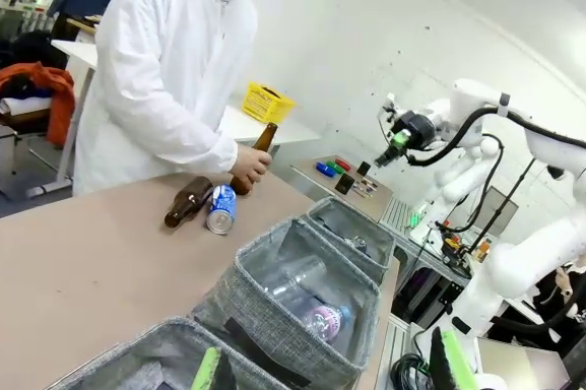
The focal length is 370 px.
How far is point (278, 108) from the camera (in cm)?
222.7
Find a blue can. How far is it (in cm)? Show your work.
Position in the image: (222, 208)
Opposite edges: (210, 207), (236, 212)
Size in pixels = √((236 - 210)² + (212 - 207)²) = 26 px
Actual size ≈ 5.2 cm
Distance = focal length · actual size / size in pixels = 370 · 5.2 / 26 = 74.0 cm
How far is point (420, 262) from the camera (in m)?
1.957
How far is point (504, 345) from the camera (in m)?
1.103
